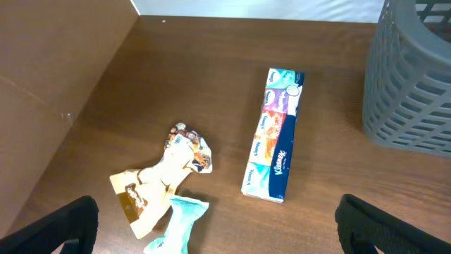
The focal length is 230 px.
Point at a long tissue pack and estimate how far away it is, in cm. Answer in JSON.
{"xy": [265, 180], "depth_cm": 39.4}
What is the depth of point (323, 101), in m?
0.50
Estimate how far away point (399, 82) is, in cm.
26.9
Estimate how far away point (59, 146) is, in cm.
59.5
